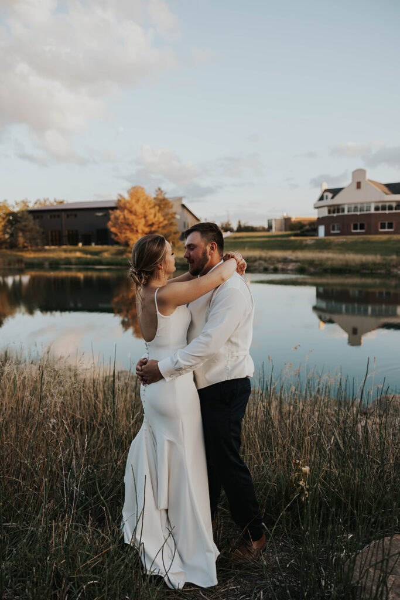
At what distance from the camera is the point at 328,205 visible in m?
54.7

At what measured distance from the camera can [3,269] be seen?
43.1 m

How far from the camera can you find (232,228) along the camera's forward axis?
7881cm

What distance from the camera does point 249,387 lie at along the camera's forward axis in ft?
9.68

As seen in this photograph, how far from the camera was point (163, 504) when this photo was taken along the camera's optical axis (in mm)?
2732

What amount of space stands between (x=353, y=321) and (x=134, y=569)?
1632 centimetres

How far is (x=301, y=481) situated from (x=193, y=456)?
36.6 inches

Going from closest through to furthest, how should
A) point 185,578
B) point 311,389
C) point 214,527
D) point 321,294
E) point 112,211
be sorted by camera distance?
point 185,578 → point 214,527 → point 311,389 → point 321,294 → point 112,211

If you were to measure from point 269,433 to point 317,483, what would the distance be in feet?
4.00

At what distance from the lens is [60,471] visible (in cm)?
368

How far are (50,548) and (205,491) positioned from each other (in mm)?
950

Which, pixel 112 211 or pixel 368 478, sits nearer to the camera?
pixel 368 478

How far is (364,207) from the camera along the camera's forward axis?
170ft

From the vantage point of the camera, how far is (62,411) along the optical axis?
4.94 meters

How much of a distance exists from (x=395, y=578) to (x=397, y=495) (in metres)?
1.00

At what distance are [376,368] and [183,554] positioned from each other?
9111mm

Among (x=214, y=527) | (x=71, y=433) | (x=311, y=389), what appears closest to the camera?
(x=214, y=527)

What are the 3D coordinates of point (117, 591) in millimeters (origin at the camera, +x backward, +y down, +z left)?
(-2268, 1473, 418)

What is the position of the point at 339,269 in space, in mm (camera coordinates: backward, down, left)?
(-32938, -2258, -10237)

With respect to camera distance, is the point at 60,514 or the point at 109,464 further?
the point at 109,464

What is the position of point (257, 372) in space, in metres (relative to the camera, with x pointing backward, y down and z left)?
(-8.61, 1.40, -1.10)

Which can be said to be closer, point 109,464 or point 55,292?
point 109,464

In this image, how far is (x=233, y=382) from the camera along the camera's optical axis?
286cm
